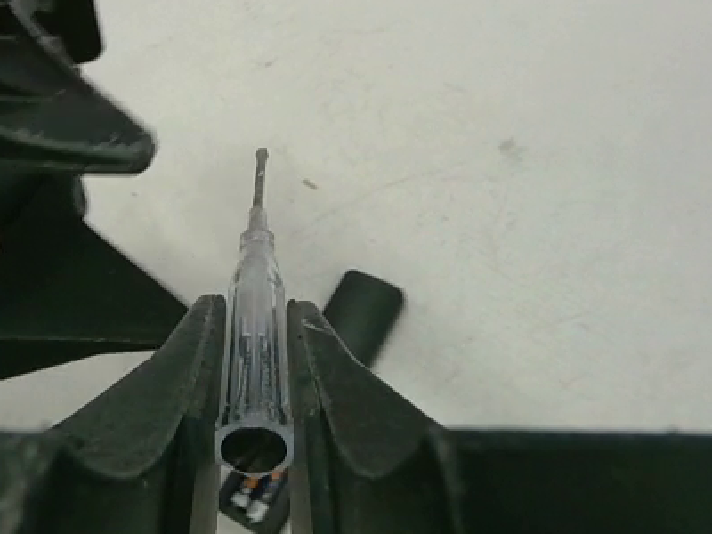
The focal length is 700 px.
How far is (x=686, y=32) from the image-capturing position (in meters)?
0.491

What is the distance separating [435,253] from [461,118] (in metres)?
0.107

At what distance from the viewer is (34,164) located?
15.9 cm

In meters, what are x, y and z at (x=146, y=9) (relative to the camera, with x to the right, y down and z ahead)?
(-0.181, -0.223, 0.579)

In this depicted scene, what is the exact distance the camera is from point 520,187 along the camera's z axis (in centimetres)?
44.0

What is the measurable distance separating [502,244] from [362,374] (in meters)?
0.330

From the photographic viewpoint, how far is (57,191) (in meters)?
0.249

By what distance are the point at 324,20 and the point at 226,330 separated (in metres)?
0.463

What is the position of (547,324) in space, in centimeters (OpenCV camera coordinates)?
(10.1, 3.0, 39.2)

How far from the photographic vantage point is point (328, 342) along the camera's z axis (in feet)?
0.387

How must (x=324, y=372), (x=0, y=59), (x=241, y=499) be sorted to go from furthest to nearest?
(x=241, y=499) > (x=0, y=59) > (x=324, y=372)

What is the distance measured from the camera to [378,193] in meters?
0.450

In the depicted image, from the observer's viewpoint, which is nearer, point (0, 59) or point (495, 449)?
point (495, 449)

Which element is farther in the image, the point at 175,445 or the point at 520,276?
the point at 520,276

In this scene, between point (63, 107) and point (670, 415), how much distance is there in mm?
316

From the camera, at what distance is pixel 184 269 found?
1.427 ft

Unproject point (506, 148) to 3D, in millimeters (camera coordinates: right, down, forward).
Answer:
(94, -76, 456)

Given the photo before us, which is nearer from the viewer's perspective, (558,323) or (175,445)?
(175,445)

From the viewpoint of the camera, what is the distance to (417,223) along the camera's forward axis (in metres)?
0.434

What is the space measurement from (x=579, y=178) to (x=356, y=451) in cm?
39.6

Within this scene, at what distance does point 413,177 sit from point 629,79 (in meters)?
0.157

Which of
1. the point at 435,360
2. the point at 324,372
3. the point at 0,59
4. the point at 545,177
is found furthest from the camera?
the point at 545,177

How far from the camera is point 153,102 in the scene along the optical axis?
1.698 feet
